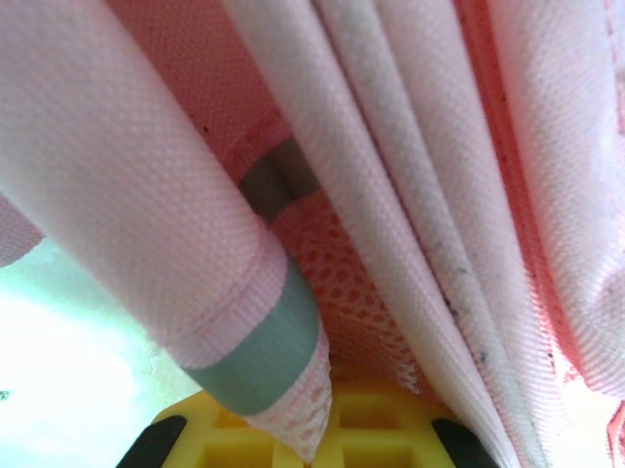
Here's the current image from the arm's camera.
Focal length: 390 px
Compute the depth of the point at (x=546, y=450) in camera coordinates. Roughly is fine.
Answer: Maybe 7cm.
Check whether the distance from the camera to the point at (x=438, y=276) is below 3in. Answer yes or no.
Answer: Yes.
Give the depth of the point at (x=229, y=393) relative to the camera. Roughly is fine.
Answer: It's about 5cm away.
